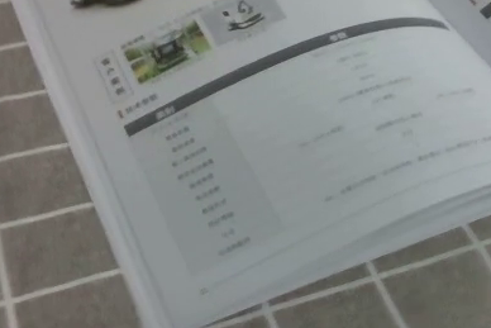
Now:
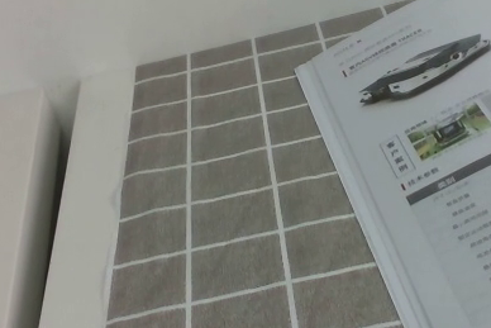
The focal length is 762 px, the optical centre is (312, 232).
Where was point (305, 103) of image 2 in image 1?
out of view
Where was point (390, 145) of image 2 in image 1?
[105, 61]
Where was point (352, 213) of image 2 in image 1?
[65, 143]
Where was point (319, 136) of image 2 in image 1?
[24, 43]
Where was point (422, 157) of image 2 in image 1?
[139, 80]
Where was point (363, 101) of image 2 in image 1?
[74, 4]
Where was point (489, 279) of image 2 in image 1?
[207, 223]
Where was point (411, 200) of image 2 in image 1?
[130, 131]
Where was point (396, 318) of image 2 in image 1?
[115, 266]
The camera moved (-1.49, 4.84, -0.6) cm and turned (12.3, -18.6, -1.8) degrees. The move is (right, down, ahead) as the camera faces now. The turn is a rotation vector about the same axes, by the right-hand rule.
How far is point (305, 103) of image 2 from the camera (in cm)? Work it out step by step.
Match in image 1: out of view, so can't triangulate
Depth by eye ≈ 49.6 cm
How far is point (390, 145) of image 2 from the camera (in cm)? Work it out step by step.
Match in image 1: (105, 61)
Lens distortion: small
Corrected for the turn = (105, 61) rotated by (-12.3, 18.6, 1.8) degrees = (363, 229)
Shift in y = 229 - 145 = 84 px
Pixels from centre = 229 - 232 = -3 px
Depth = (focal length * move down - pixels from centre * move ahead) / shift = (762 * 4.84 - (-3) * (-0.6)) / 84 = (3688.08 - 1.8) / 84 = 3686.28 / 84 = 43.9 cm
